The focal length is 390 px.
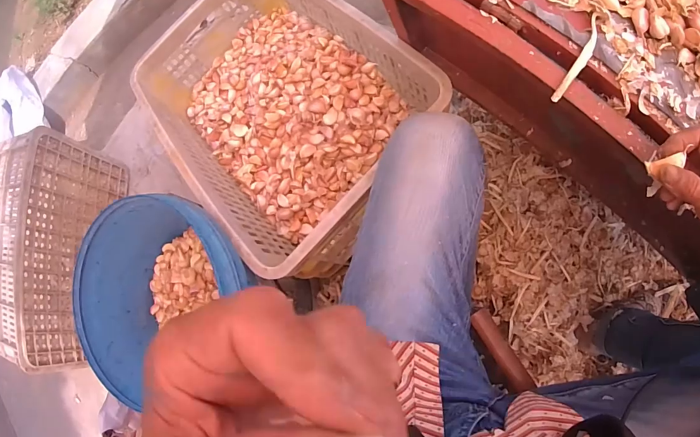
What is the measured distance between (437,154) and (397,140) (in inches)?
1.87

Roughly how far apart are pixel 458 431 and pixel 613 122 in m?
0.307

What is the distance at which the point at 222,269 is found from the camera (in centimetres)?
45.3

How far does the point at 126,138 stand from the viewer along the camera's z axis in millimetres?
1011

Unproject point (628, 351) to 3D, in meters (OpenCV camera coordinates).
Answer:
(0.429, 0.224, 0.472)

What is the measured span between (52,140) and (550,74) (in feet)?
3.292

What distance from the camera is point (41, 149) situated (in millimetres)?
693

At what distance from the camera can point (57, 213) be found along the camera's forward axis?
2.452ft

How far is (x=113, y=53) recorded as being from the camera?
1.084 m

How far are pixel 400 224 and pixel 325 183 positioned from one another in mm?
323

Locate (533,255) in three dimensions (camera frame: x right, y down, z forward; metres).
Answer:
(0.314, 0.067, 0.616)

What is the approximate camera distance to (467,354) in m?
0.388

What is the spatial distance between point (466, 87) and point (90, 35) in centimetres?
126.8

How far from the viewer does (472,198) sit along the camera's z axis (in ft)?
1.298

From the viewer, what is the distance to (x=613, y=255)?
0.557 meters

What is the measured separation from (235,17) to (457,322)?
2.511ft

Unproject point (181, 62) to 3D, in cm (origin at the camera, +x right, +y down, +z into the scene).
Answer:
(-37.5, -32.6, 73.7)

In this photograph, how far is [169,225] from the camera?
0.665 meters
